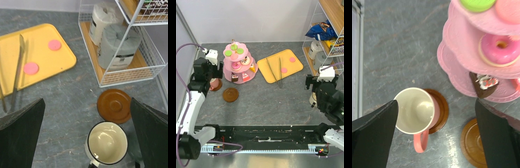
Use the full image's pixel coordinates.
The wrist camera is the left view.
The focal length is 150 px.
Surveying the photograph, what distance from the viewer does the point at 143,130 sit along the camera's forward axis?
115 mm

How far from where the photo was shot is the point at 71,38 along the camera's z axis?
0.57m

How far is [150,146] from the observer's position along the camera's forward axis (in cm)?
10.1

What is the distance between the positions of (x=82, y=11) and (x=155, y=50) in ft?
1.06

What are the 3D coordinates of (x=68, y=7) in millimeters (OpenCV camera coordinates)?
(-65, -321, 633)

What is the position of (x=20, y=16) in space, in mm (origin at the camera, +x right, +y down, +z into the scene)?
(-250, -263, 597)

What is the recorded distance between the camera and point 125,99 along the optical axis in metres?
0.46

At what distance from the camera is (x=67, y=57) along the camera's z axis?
1.702ft

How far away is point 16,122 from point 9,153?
1.8cm

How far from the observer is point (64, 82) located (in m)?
0.48

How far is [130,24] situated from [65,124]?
0.963ft

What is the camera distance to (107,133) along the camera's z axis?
0.39 meters

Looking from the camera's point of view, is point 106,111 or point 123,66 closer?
point 106,111

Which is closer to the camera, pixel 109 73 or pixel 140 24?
pixel 140 24

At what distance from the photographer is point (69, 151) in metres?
0.38

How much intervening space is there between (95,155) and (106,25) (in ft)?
1.21

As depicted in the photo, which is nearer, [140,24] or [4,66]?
[140,24]

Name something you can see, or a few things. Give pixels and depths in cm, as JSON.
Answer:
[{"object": "black-rimmed cream mug", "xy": [107, 143], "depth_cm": 40.0}]
